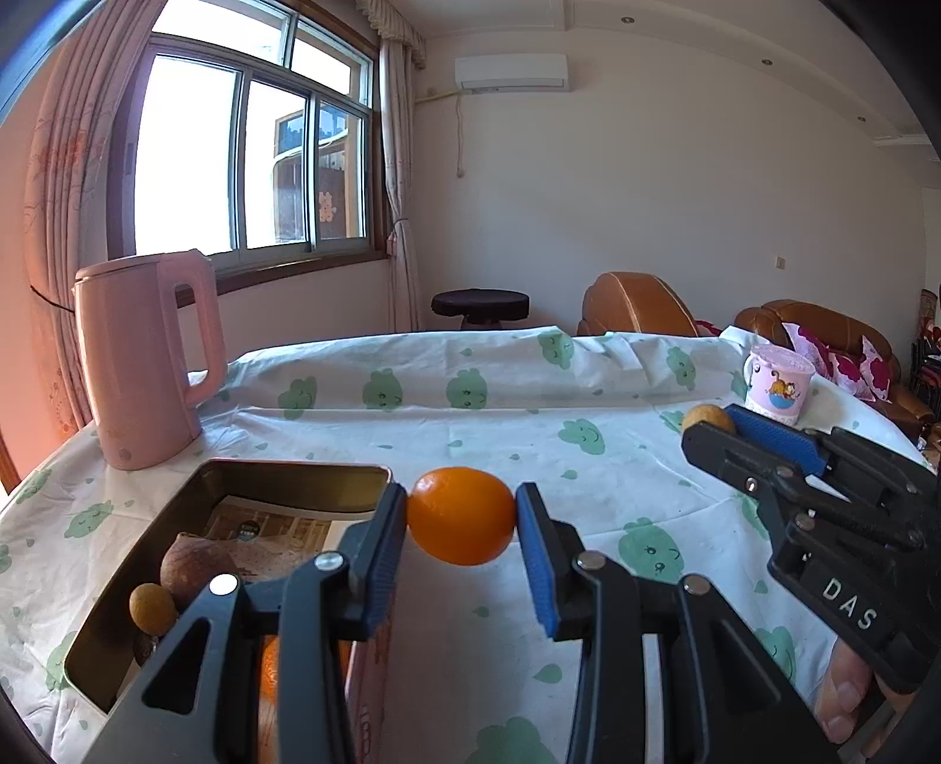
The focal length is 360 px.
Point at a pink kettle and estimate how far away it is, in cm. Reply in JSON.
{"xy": [152, 396], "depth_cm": 26.6}
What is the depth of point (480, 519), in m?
0.11
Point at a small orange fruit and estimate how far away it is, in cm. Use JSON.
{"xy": [462, 510], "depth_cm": 11.1}
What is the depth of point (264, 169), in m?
1.19
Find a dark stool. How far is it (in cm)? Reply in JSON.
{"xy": [481, 308], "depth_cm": 199.4}
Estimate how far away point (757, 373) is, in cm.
34.2
